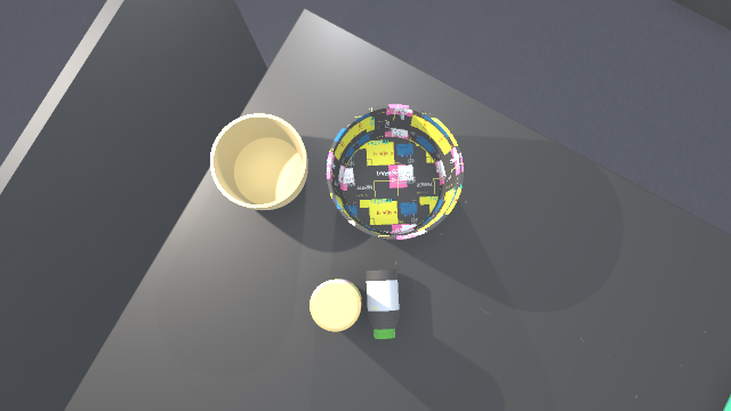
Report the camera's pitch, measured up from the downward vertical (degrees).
7
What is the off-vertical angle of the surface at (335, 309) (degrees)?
90
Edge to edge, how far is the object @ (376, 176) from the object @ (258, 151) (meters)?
0.032
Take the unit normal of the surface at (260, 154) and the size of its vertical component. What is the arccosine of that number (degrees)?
0
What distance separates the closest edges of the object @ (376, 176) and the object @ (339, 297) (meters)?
0.068
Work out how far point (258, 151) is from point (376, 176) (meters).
0.184
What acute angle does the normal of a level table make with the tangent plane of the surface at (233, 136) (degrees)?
4
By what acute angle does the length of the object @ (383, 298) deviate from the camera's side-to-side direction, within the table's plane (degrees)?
87
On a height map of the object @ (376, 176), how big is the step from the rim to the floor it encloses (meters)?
0.112
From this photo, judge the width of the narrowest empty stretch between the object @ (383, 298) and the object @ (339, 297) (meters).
0.008
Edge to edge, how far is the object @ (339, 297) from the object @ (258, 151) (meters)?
0.125
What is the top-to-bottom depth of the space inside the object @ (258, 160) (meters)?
0.085
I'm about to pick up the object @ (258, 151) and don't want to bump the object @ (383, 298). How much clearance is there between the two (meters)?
0.148
